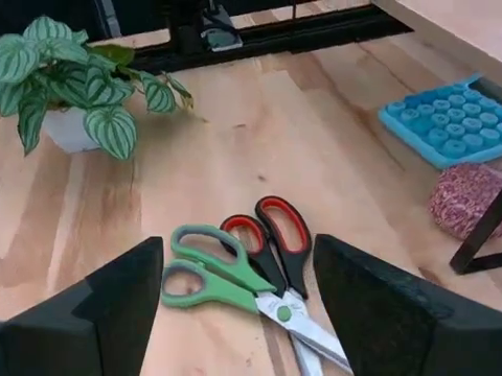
Report the blue moulded tray at 457,117's offset above or below the gripper's aim line in the gripper frame.
Up: 0.006 m.
Exercise: find the lateral displacement from the fingertips to the speckled pink roll at 468,198.
[1] left: 0.192 m
[2] right: 0.192 m
[2] right: 0.192 m
Compared with the jaws, is the blue moulded tray at 457,117 on the left or the right?
[1] left
[2] right
[2] right
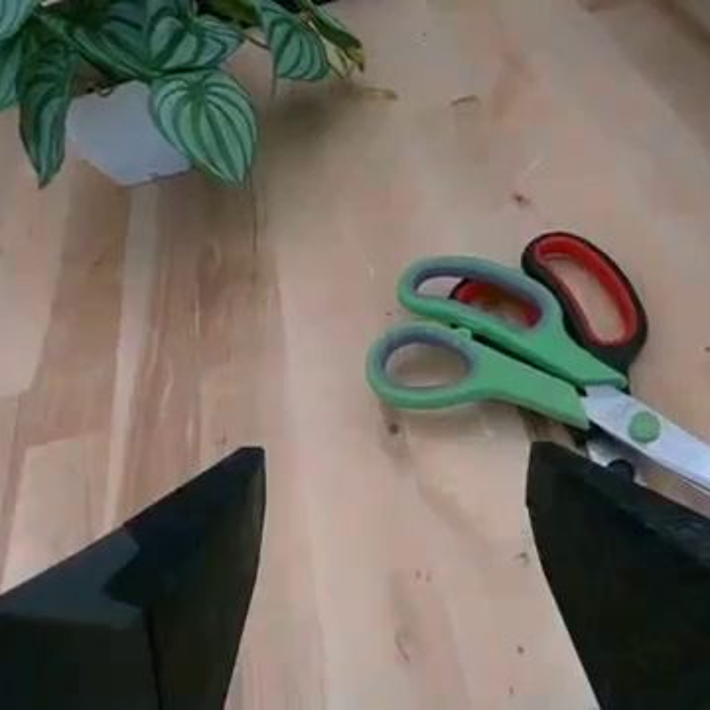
Exercise: find the lateral displacement from the fingertips to the scissors at 549,375.
[1] right: 0.071 m
[2] left: 0.071 m
[1] right: 0.071 m
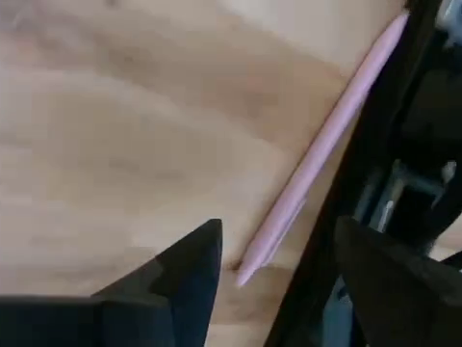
Exercise: find the lateral displacement from the fingertips to the thin pink stick at 324,145.
[1] left: 0.024 m
[2] right: 0.024 m
[2] right: 0.024 m
